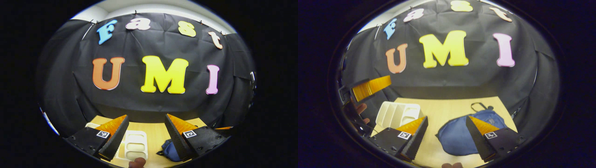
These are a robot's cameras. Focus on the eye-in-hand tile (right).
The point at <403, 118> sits 30 cm from the camera.
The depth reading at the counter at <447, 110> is 55 cm.
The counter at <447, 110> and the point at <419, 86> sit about 32 cm from each other.
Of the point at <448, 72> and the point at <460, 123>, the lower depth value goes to the point at <460, 123>.
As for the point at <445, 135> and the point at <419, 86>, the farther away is the point at <419, 86>.
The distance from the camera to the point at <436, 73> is 56 cm.
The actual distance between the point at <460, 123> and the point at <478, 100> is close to 31 cm.
